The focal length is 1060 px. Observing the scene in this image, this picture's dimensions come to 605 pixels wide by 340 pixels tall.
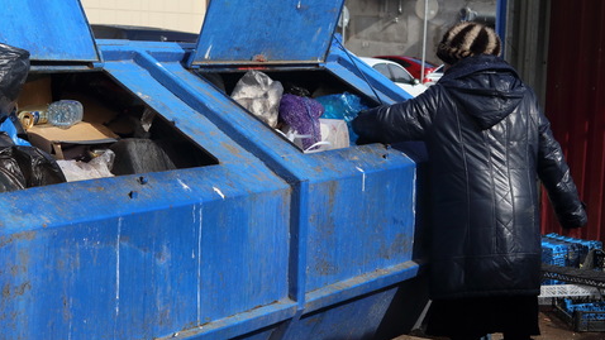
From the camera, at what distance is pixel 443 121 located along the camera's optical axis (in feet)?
13.4

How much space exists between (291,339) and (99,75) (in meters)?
1.24

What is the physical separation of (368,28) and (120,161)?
24.8 m

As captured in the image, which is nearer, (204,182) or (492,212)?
(204,182)

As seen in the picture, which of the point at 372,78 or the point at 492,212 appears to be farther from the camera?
the point at 372,78

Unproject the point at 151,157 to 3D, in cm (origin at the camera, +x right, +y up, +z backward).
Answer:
(-53, 4, -373)

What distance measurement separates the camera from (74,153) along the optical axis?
378 centimetres

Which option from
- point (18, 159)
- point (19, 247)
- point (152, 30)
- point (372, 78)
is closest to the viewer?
point (19, 247)

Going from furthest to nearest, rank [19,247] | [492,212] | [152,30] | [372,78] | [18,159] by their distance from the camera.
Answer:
[152,30] > [372,78] > [492,212] > [18,159] > [19,247]

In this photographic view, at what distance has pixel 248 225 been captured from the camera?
3.45m

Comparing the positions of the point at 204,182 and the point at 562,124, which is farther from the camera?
the point at 562,124

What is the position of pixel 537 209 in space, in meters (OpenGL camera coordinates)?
(0.93, -0.16, -4.18)

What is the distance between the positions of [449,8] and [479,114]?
23.1 m

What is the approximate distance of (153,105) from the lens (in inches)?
151

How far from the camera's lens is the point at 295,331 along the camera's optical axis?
3788 millimetres

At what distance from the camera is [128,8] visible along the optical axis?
1419 cm

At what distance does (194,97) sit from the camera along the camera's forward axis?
13.1ft

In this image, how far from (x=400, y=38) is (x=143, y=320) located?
82.2 ft

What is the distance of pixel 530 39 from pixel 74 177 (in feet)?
14.4

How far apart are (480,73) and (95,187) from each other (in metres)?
1.69

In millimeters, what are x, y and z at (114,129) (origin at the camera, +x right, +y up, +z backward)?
(-714, 154, -4064)

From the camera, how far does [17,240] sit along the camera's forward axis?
106 inches

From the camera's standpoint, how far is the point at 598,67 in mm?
6875
